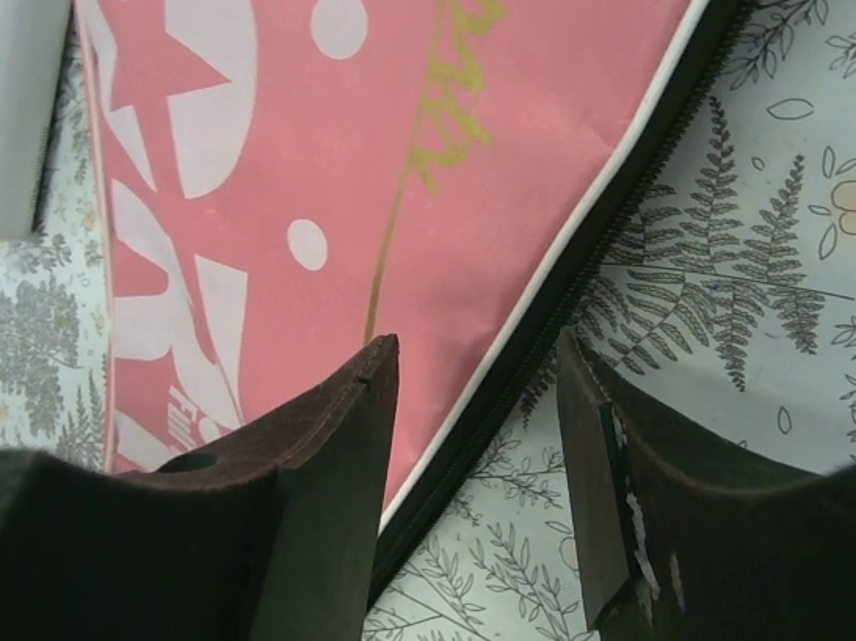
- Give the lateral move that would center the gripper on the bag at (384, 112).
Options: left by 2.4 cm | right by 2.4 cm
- left by 2.4 cm
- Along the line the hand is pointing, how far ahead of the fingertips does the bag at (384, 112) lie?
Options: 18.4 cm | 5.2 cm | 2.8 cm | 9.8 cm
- 5.2 cm
